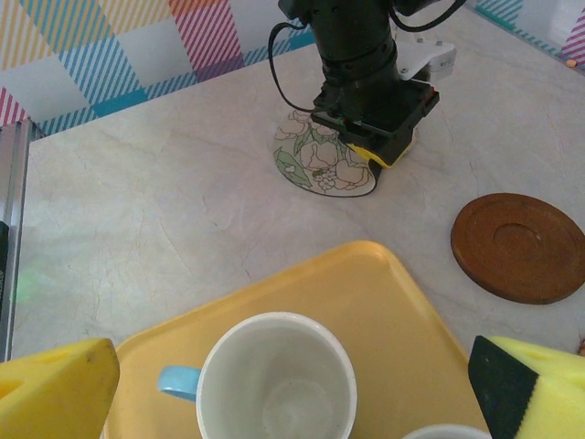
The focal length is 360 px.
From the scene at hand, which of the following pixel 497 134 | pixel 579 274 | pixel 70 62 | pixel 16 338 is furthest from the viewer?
pixel 70 62

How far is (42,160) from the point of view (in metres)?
0.486

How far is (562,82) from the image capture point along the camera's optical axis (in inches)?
17.43

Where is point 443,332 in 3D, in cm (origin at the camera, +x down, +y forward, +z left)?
(8.7, 27.9, -12.2)

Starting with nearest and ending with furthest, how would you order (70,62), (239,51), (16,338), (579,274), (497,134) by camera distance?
(579,274)
(16,338)
(497,134)
(70,62)
(239,51)

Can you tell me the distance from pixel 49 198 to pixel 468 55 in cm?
58.9

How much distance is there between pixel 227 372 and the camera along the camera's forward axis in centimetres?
21.0

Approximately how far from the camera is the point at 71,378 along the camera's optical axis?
0.075 m

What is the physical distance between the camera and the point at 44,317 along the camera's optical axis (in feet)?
1.130

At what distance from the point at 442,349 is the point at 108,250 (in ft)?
1.107

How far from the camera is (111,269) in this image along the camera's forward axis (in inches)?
14.47

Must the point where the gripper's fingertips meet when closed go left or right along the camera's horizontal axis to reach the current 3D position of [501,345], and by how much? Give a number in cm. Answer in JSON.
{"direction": "right", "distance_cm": 4.8}

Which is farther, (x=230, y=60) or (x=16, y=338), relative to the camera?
(x=230, y=60)

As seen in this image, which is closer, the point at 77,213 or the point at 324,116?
the point at 324,116

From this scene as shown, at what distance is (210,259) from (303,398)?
0.522 ft

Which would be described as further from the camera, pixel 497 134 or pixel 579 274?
pixel 497 134

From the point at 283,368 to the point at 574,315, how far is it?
0.234 meters

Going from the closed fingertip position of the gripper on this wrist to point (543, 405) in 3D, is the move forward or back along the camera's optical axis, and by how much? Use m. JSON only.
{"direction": "back", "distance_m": 0.025}

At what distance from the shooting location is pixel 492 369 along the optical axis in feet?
0.275

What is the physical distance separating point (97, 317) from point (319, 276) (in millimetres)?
213

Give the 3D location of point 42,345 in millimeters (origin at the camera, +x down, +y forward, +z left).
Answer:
(115, 328, 227)

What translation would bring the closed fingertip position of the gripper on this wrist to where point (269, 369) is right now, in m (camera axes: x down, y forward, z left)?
(0.071, 0.161, 0.015)

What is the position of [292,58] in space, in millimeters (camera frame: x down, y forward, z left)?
(-252, 553, -7)

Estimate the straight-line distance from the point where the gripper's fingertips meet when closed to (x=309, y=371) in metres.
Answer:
0.179

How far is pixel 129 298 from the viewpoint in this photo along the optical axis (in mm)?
344

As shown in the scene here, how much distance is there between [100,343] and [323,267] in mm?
258

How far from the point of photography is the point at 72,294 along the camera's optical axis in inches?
14.00
